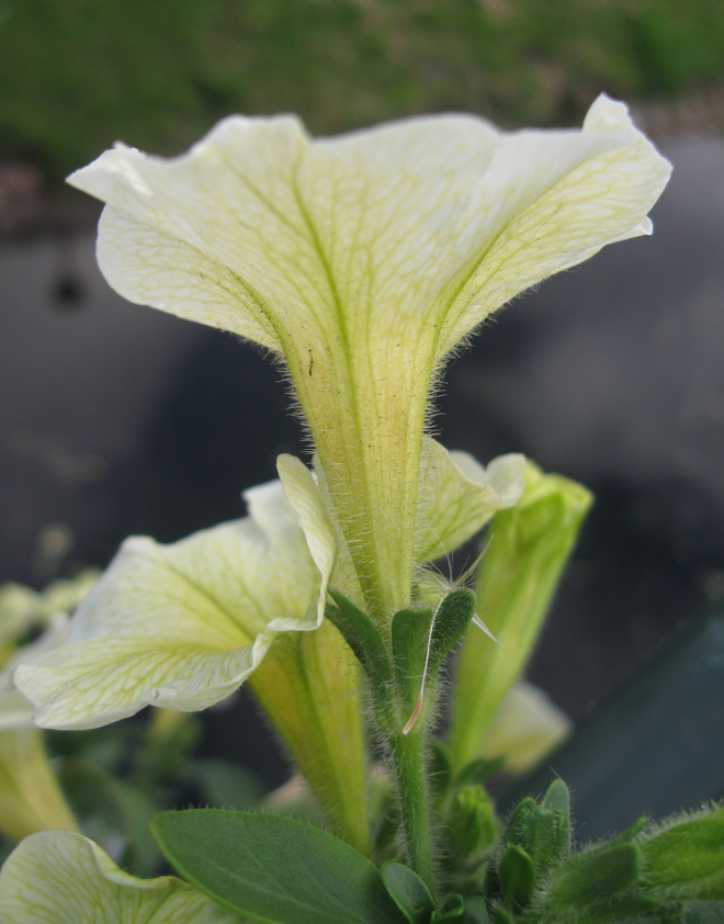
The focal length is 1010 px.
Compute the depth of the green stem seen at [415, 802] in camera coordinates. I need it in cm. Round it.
Approx. 10 cm.
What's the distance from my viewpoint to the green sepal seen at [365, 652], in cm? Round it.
Approx. 10 cm.
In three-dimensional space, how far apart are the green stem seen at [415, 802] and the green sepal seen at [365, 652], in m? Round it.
Approx. 0.02 m.
